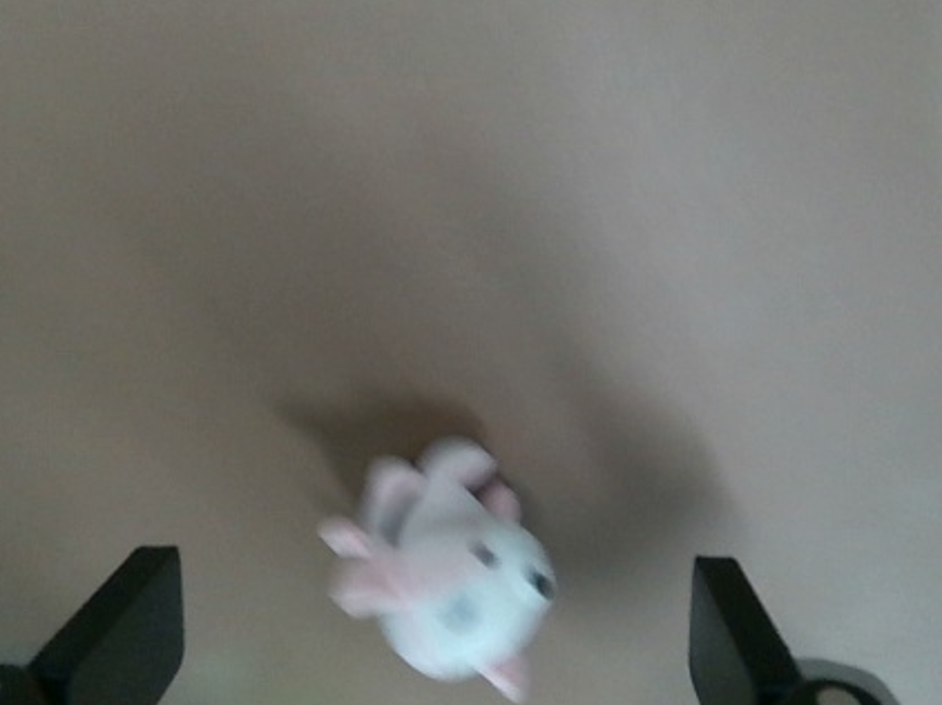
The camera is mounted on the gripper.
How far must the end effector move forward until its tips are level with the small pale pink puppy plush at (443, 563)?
36.2cm
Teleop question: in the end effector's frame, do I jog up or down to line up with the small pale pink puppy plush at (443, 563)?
down
